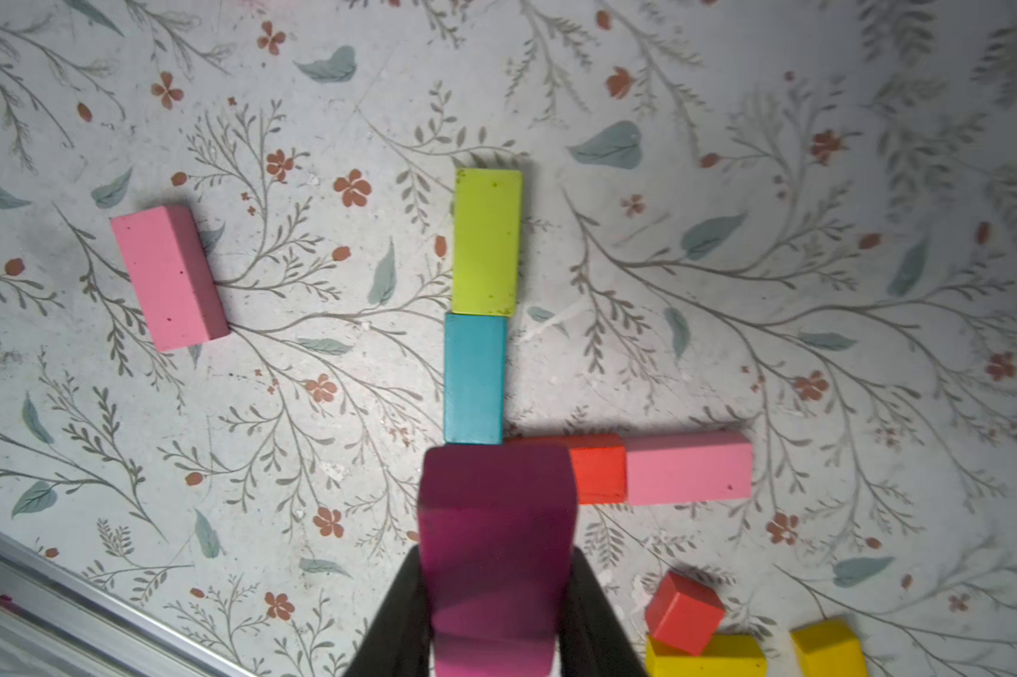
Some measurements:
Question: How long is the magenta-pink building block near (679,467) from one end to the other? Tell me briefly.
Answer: 6.1 centimetres.

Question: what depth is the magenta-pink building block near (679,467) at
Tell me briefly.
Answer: 19.5 centimetres, roughly.

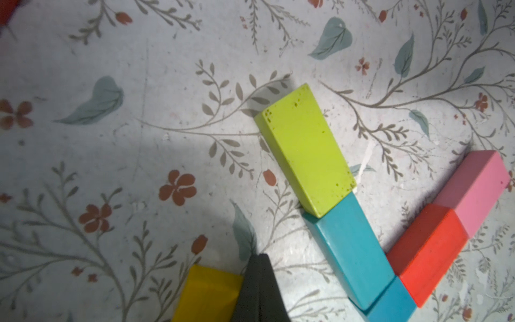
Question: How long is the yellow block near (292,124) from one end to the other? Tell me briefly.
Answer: 5.9 centimetres.

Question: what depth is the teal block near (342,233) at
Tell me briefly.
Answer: 9.8 centimetres, roughly.

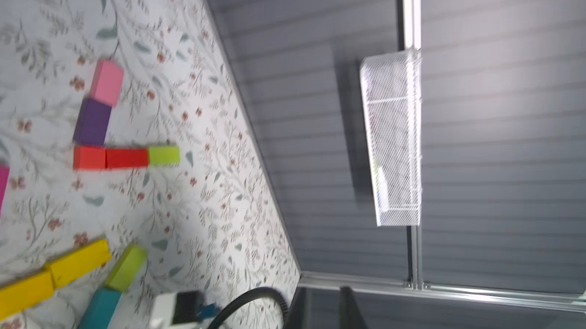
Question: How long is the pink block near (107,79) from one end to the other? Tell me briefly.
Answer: 6.1 centimetres.

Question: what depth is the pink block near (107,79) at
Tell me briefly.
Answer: 35.9 centimetres, roughly.

